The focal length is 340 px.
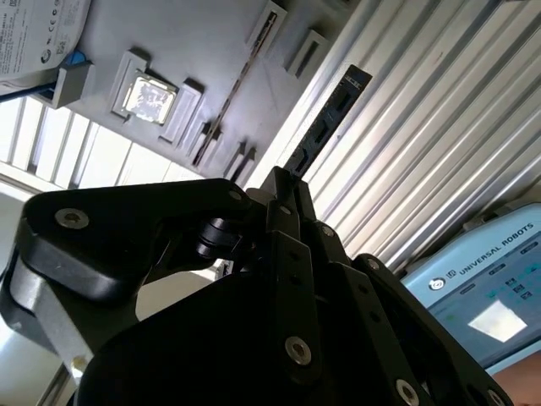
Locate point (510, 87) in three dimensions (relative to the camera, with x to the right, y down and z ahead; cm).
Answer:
(20.9, -9.9, 28.6)

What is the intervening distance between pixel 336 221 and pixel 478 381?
27.4 cm

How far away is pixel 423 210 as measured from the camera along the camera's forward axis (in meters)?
0.35

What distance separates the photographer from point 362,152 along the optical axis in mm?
315

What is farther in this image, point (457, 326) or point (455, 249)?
point (457, 326)

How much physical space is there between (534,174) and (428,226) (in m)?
0.11

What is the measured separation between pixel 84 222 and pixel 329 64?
252 millimetres

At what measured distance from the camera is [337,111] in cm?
13.9

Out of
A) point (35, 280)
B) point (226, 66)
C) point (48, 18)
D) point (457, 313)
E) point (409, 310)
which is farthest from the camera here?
point (457, 313)

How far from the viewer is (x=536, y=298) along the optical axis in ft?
1.22

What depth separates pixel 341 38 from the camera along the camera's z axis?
0.27 meters

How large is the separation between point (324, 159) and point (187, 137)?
0.419 ft

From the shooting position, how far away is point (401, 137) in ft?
1.01

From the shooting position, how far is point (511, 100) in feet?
0.96

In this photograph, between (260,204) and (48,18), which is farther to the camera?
(48,18)

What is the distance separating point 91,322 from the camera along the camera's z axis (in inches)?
2.56

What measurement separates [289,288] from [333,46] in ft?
0.80

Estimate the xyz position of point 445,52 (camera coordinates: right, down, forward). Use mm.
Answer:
(145, -123, 272)

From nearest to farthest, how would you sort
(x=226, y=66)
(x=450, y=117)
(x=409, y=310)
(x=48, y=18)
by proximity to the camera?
(x=409, y=310)
(x=48, y=18)
(x=226, y=66)
(x=450, y=117)

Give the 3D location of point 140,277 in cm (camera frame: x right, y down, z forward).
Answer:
(-2.7, 1.6, 7.0)

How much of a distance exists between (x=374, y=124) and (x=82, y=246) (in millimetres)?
281

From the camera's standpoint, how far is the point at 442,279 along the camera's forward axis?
34.5 cm

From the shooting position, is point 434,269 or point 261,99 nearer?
point 261,99
